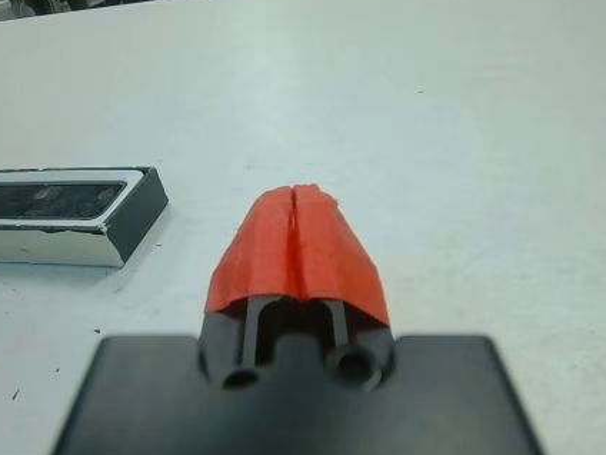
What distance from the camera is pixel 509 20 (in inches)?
14.78

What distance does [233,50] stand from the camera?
0.419m

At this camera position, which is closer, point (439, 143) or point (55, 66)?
point (439, 143)

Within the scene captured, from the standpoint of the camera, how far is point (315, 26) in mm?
446

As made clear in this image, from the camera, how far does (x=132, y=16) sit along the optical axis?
0.652m

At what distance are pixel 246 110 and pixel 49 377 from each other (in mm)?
209

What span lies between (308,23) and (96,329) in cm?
40.7

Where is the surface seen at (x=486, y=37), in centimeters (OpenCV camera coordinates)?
(14.7, -15.2, 35.0)

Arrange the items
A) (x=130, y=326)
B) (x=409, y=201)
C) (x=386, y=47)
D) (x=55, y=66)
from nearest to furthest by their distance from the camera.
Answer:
(x=130, y=326), (x=409, y=201), (x=386, y=47), (x=55, y=66)

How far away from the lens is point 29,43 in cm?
60.5

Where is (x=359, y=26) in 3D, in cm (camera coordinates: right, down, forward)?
(5.5, -19.6, 42.2)

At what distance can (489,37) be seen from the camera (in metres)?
0.348

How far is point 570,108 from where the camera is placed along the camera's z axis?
238mm

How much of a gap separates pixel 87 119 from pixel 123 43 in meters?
0.235

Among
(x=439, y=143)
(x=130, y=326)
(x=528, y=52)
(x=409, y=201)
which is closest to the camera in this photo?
(x=130, y=326)

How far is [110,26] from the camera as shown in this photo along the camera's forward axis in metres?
0.610

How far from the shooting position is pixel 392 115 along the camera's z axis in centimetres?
26.1

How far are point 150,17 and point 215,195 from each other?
52.5cm

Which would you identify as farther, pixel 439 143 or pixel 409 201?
pixel 439 143

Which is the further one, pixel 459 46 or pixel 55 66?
pixel 55 66

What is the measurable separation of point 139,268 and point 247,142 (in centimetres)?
11.1

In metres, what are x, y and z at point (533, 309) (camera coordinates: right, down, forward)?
(0.073, 0.026, 0.136)

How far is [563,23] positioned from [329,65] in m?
0.190
